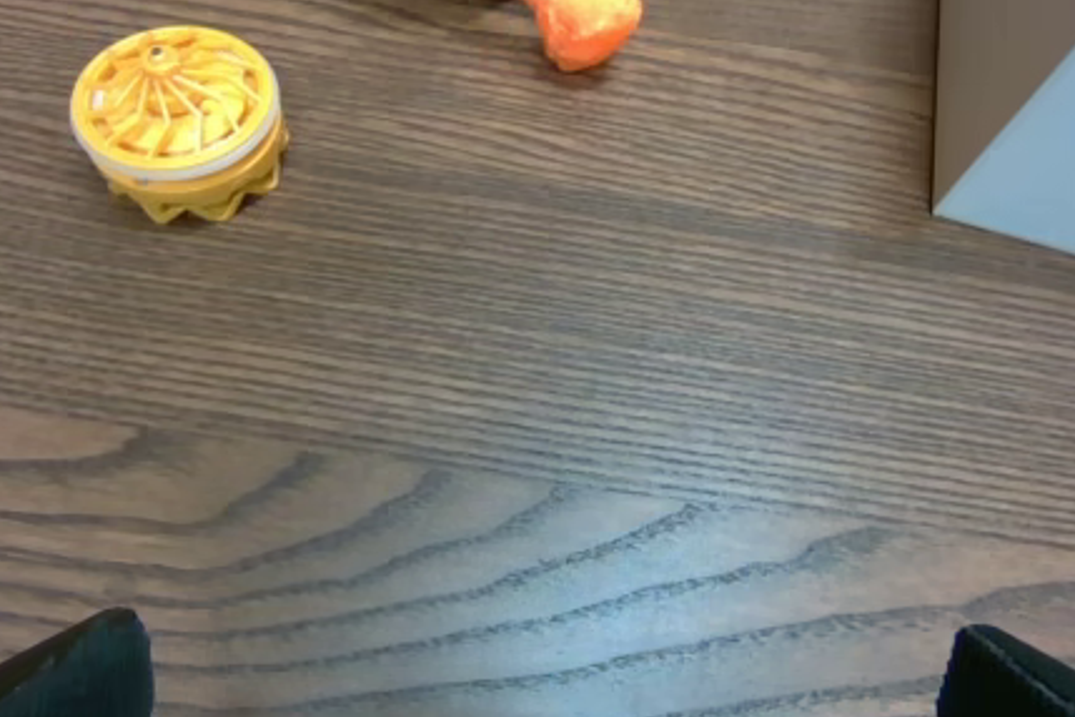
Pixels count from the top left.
### gripper aperture needed for the round yellow toy at column 179, row 124?
5.0 cm

